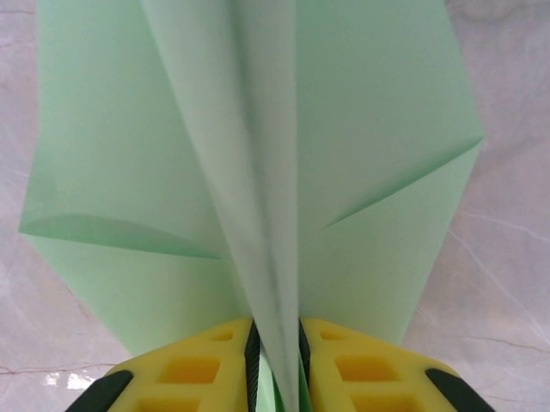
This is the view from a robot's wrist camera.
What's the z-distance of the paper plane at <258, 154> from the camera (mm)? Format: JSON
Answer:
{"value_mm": 84}
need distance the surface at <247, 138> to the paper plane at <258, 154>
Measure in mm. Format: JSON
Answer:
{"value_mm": 5}
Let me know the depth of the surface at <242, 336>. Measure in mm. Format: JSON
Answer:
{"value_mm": 77}
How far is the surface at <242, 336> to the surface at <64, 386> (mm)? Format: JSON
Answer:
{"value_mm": 69}
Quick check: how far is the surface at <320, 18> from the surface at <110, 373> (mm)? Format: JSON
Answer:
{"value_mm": 81}
